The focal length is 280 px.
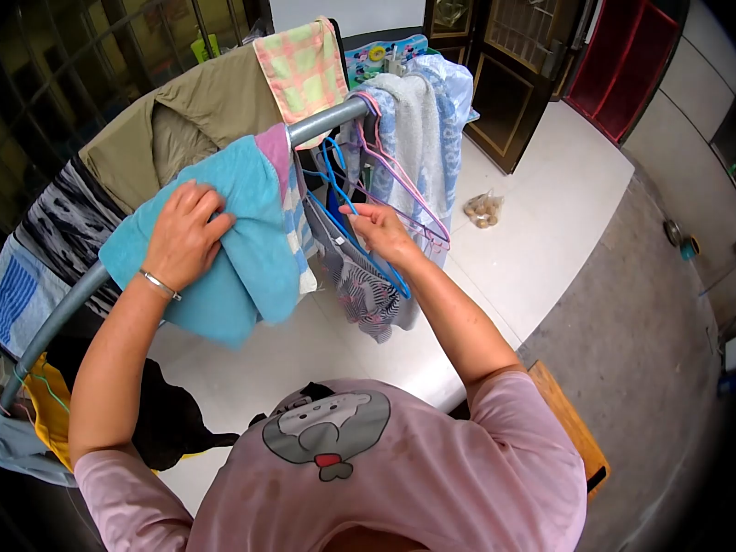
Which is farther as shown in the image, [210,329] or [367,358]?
[367,358]

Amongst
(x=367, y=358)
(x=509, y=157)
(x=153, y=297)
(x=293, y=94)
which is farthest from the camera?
(x=509, y=157)

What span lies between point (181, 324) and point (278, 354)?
3.528ft

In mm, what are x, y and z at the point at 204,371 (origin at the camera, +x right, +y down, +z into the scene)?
(-919, 554, 1351)

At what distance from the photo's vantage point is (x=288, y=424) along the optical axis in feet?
1.025

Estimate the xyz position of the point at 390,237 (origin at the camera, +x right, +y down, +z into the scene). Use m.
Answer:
(0.031, -0.054, 0.394)

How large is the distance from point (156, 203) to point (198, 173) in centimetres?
6.7

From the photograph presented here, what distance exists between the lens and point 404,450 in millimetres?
247

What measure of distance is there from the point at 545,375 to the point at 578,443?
0.461 m

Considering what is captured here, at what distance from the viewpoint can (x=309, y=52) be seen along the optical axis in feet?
2.037

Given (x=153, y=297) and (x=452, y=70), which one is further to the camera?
(x=452, y=70)

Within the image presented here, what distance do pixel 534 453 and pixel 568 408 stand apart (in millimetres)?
1210

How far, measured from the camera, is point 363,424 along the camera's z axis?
0.299m

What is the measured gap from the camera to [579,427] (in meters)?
0.903

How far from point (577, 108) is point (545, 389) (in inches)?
139.60

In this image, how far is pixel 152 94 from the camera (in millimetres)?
431

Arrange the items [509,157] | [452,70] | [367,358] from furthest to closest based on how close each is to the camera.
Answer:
[509,157] → [367,358] → [452,70]

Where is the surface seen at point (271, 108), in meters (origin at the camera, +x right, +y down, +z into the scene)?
(-0.290, -0.501, 0.706)

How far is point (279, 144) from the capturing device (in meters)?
0.314

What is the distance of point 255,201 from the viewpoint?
32.6 centimetres

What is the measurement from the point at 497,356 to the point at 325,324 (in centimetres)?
113.1

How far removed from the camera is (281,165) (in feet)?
1.084

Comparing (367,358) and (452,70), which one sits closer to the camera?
(452,70)
